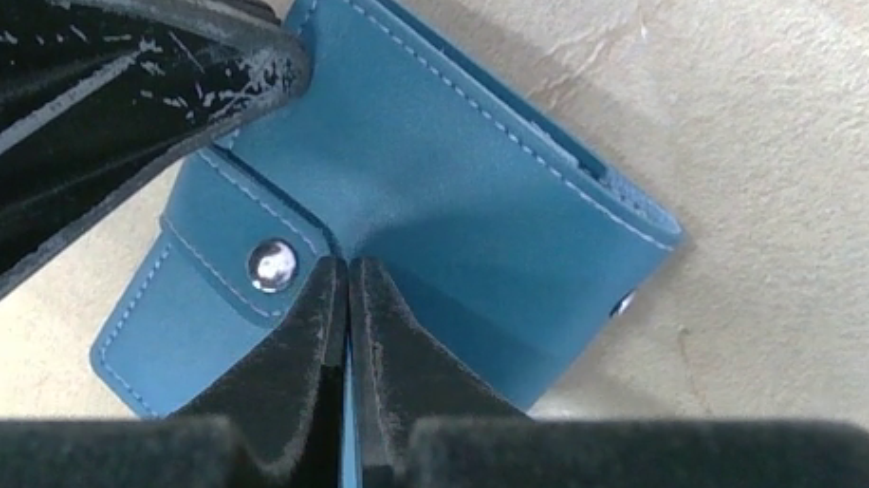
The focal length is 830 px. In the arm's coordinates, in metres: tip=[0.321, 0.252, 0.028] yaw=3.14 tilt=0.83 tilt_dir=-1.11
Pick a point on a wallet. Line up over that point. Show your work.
Wallet: at (410, 169)
Spot straight below the gripper: (393, 248)
Error right in the picture: about 0.010 m
Error up in the picture: about 0.019 m
Picture right, in the arm's axes = (cos(yaw), sin(yaw)) = (cos(3.14), sin(3.14)) = (-1.000, 0.002)
Picture up, in the arm's axes = (-sin(yaw), cos(yaw)) = (-0.002, -1.000)
Move = error right * picture right + error up * picture up = 0.010 * (-1.000, 0.002) + 0.019 * (-0.002, -1.000) = (-0.010, -0.019) m
Goal = tip + move = (0.321, 0.252) + (-0.010, -0.019) = (0.311, 0.233) m
Length of the move = sqrt((-0.010)^2 + (-0.019)^2) = 0.021 m
Lined up already (within 0.02 m)? 0.021 >= 0.02, so no
